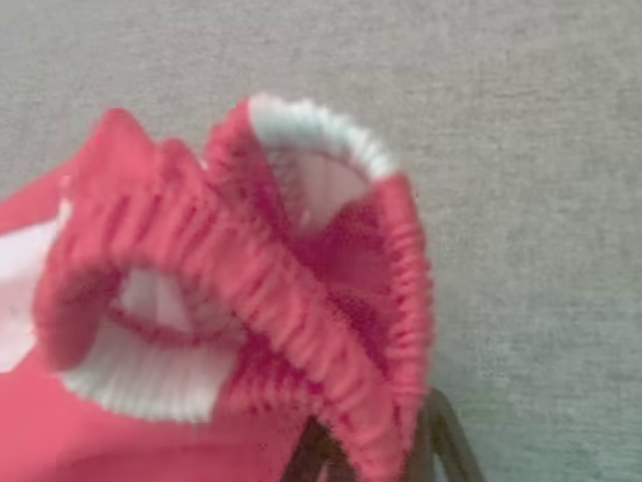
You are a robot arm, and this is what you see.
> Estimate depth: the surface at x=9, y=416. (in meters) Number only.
0.167
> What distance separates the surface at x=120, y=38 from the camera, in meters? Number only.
0.246
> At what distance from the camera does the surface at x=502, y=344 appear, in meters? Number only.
0.145
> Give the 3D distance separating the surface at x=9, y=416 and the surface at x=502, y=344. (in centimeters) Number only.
11.8
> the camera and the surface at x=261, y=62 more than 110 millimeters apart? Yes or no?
Yes.
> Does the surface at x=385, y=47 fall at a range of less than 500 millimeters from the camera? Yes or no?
Yes.
